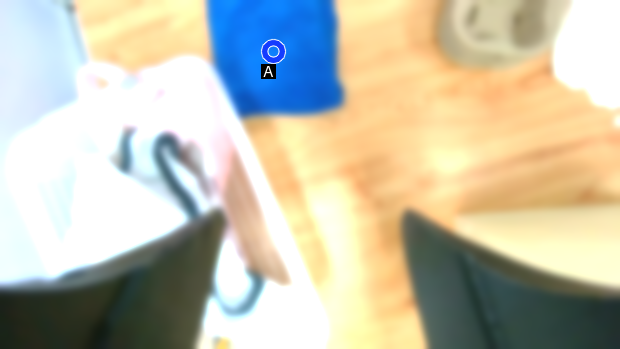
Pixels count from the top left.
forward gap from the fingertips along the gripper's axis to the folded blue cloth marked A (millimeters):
290
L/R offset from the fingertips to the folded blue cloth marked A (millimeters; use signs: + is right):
-53
